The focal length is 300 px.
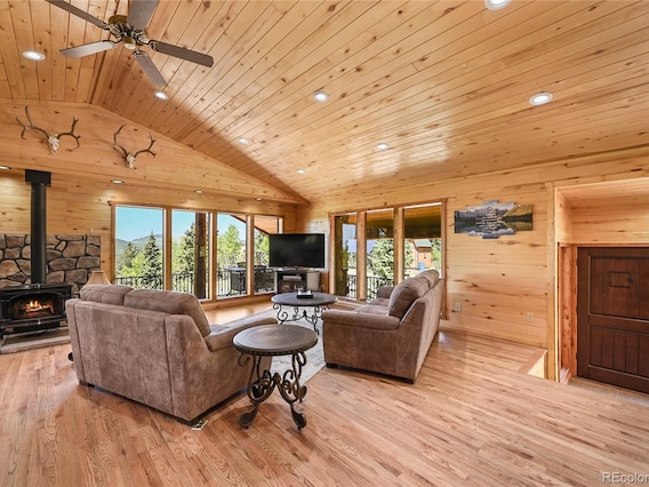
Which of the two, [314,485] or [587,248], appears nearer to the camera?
[314,485]

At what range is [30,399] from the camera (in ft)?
8.62

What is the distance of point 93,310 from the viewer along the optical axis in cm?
256

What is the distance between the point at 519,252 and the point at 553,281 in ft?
1.77

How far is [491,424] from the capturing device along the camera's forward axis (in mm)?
2422

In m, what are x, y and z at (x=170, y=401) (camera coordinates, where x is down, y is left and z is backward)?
(1.23, 1.20, -2.31)

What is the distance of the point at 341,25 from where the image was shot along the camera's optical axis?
2532mm

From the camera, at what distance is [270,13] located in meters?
2.53

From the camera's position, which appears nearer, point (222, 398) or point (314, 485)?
point (314, 485)

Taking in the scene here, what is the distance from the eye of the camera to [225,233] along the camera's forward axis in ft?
22.6

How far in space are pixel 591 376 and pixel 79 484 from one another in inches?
250

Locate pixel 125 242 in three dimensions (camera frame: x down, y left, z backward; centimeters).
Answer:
(-1, 374, -550)

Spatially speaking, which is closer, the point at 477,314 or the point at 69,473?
the point at 69,473

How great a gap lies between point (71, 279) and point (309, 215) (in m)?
4.91

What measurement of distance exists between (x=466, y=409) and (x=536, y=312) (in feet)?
7.71

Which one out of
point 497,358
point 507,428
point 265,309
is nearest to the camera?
point 507,428

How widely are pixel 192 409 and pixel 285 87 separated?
331cm

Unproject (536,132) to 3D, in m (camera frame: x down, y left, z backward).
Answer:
(-1.26, -2.39, -3.55)

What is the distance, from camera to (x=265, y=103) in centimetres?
382

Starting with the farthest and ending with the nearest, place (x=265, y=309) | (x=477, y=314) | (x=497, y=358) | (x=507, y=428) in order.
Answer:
(x=265, y=309) > (x=477, y=314) > (x=497, y=358) > (x=507, y=428)

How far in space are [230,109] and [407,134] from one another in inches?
94.5

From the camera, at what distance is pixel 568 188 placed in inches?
159

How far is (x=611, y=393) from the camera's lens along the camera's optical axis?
4451mm
